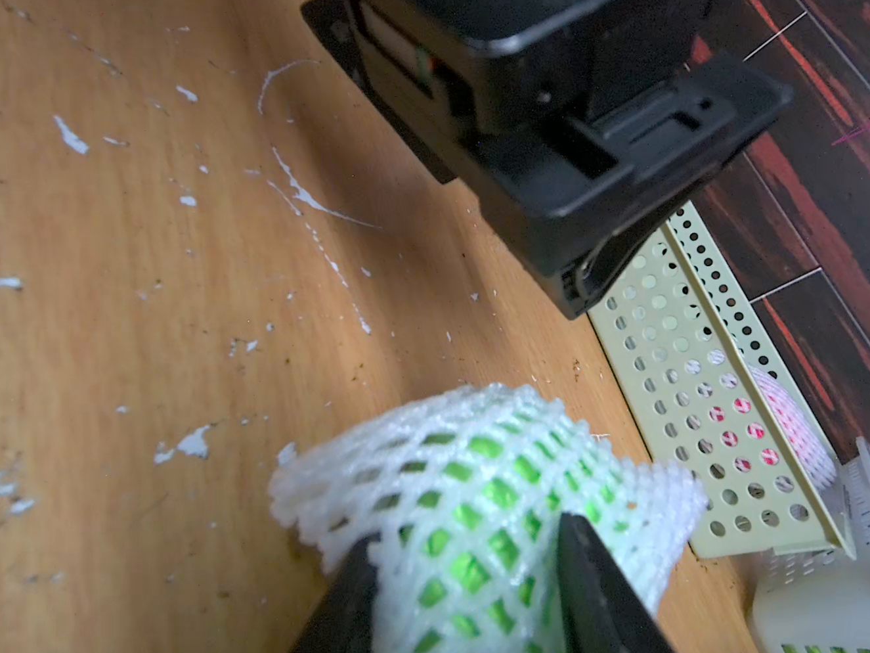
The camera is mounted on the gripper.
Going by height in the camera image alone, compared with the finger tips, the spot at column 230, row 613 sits lower.
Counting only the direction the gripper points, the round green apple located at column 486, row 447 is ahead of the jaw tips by 1.2cm.
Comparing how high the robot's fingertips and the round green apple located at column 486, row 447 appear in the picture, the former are lower.
